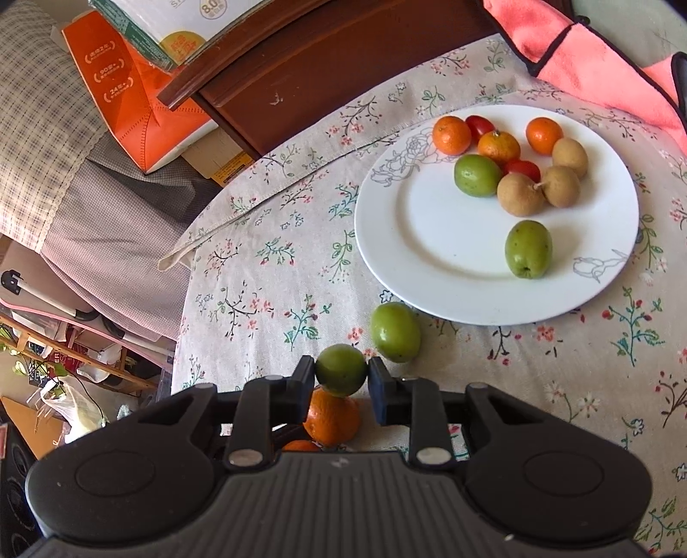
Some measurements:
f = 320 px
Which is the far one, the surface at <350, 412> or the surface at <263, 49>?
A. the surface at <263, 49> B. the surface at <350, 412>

A.

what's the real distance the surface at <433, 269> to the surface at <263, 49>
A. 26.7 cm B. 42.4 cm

A.

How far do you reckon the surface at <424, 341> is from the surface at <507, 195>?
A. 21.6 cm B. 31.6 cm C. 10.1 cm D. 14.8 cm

C.

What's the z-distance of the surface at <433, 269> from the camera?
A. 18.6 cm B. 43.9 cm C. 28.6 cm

A.

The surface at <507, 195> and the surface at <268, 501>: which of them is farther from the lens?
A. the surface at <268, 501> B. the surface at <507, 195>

B.

